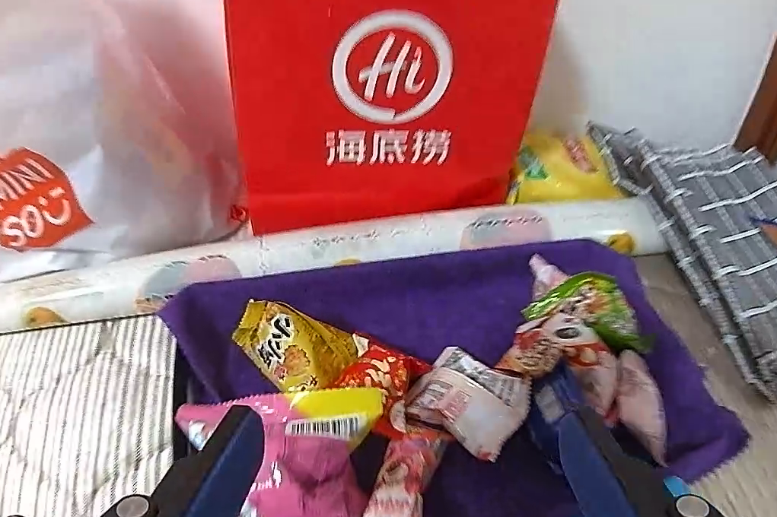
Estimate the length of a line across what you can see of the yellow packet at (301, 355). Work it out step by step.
True span ≈ 7.1 cm
Edges: (237, 325), (340, 373)
Span in the image = √((340 - 237)² + (373 - 325)²) = 114 px
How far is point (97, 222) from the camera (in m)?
0.28
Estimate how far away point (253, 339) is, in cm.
27.5
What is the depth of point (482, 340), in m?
0.33
